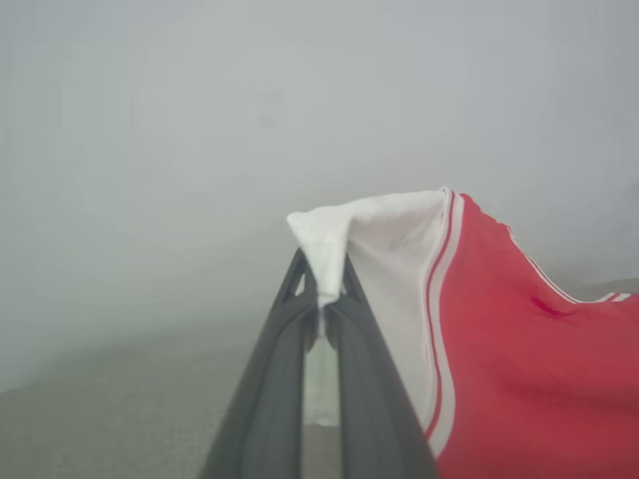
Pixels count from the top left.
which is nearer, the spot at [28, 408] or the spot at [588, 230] the spot at [28, 408]
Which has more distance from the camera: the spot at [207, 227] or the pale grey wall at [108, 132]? the spot at [207, 227]
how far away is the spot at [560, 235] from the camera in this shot 57.4 centimeters
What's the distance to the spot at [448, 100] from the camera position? 41.8 centimeters
